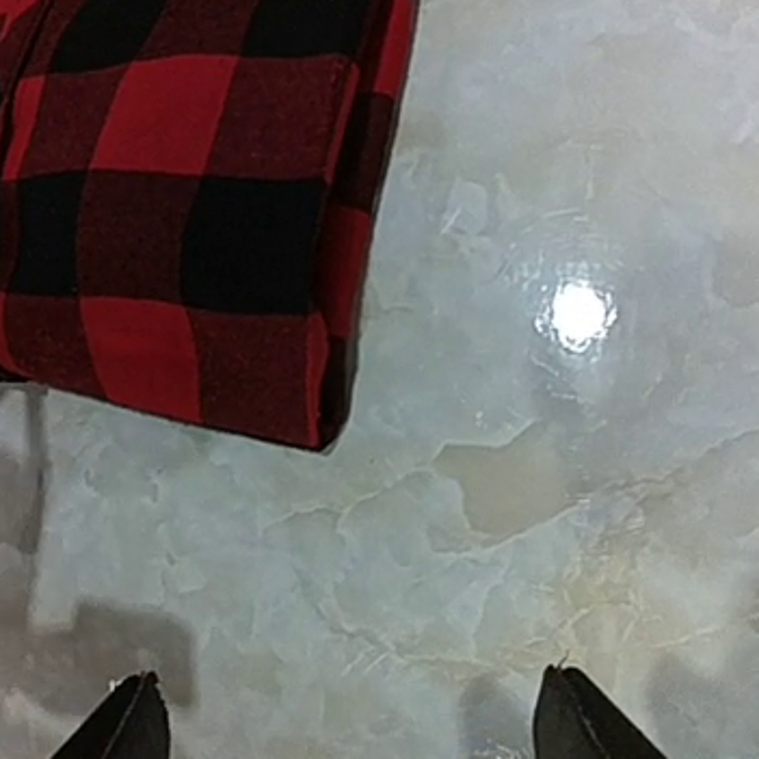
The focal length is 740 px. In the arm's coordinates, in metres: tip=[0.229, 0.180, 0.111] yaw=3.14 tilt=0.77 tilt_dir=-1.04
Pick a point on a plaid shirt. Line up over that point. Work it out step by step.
Plaid shirt: at (174, 22)
Going straight down, the gripper lands at: (523, 600)
Error right in the picture ≈ -0.092 m
Error up in the picture ≈ 0.182 m
Picture right, in the arm's axes = (cos(yaw), sin(yaw)) = (cos(3.14), sin(3.14)) = (-1.000, 0.002)
Picture up, in the arm's axes = (-sin(yaw), cos(yaw)) = (-0.002, -1.000)
Move = error right · picture right + error up · picture up = -0.092 · (-1.000, 0.002) + 0.182 · (-0.002, -1.000) = (0.092, -0.182) m
New position = tip + move = (0.229, 0.180) + (0.092, -0.182) = (0.321, -0.002) m
Length of the move = √(0.092² + (-0.182)²) = 0.204 m
Lined up before moving (within 0.02 m)? 0.204 ≥ 0.02, so no
